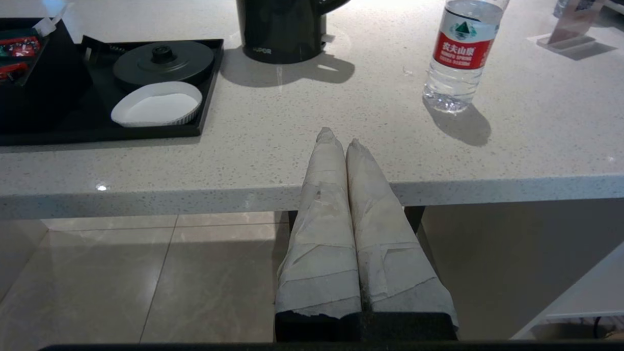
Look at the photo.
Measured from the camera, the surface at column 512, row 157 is 35.8 centimetres away.
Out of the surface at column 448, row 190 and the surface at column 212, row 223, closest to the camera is the surface at column 448, row 190.
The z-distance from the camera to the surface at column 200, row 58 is 46.8 centimetres.
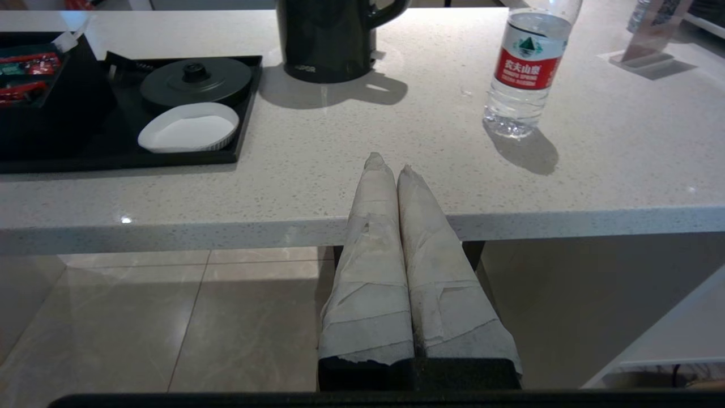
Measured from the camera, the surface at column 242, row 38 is 60.3 centimetres away.
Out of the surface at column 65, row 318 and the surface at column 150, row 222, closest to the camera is the surface at column 150, row 222.
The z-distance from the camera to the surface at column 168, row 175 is 36.4 centimetres.
